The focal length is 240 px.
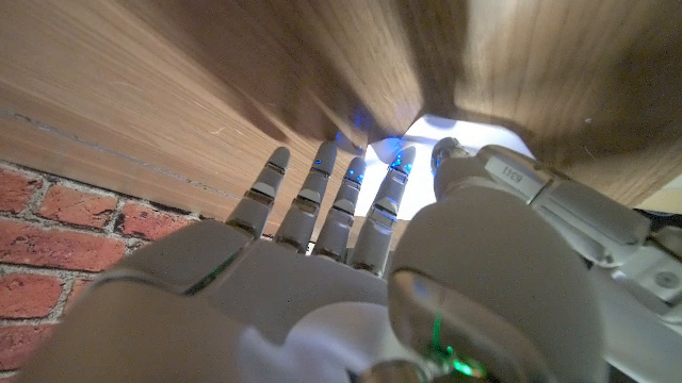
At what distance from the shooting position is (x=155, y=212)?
19.88 inches

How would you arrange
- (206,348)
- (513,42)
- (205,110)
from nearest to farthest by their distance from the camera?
(206,348)
(513,42)
(205,110)

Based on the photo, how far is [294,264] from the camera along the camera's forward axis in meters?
0.070

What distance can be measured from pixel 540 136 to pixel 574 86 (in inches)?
1.51

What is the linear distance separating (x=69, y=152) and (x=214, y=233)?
14.08 inches

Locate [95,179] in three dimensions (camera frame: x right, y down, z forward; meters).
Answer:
(-0.408, -0.031, 0.386)

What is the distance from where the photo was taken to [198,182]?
1.064ft

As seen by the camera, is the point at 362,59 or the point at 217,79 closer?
the point at 362,59

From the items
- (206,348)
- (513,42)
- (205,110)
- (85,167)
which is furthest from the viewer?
(85,167)

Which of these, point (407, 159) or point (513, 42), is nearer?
point (513, 42)

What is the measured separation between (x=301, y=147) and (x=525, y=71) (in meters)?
0.143

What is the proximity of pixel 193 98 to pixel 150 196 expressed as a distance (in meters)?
0.415

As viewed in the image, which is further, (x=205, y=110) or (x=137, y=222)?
(x=137, y=222)

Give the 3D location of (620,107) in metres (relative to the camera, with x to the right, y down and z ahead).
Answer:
(0.128, -0.040, 0.110)

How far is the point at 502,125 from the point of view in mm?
133

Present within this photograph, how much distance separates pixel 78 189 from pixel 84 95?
387 millimetres

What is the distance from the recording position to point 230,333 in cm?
5.1

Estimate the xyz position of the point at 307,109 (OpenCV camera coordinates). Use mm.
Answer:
(-23, -50, 142)

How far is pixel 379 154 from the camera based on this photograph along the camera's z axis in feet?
0.536

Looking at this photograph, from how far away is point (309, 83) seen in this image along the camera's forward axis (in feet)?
0.403

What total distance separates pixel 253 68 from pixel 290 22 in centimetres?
3.5

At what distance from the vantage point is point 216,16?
0.312 feet

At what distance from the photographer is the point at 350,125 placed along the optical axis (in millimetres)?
151
